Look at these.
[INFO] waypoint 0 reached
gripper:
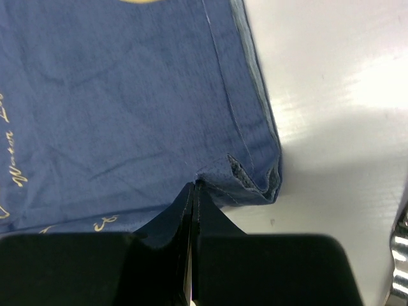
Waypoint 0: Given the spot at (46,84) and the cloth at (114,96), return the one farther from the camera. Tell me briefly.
That would be the spot at (46,84).
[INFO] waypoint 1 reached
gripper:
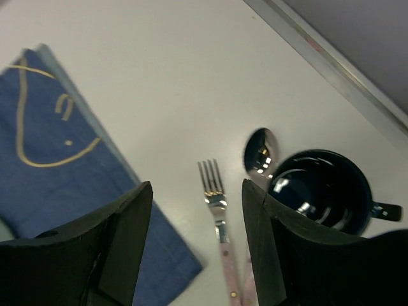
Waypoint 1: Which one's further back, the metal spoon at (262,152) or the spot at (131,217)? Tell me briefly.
The metal spoon at (262,152) is the more distant one.
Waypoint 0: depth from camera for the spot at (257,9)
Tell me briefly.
Roughly 0.175 m.
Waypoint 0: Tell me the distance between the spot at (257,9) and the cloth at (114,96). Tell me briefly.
They're about 0.148 m apart.
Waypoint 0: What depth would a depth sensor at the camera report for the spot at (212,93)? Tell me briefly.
The depth is 0.202 m.
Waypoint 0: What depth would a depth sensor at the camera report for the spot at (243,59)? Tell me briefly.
I'd say 0.187 m.
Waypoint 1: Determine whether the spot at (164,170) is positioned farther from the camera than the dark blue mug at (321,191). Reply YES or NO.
YES
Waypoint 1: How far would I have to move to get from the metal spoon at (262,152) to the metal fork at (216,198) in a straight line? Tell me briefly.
That's roughly 0.080 m.
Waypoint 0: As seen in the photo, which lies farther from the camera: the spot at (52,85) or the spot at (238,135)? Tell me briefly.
I think the spot at (52,85).
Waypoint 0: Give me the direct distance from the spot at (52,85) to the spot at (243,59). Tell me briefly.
Roughly 0.217 m in a straight line.
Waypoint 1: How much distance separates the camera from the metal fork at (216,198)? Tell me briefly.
It's about 0.310 m away.
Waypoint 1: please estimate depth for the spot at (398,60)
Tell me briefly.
0.284 m or so.
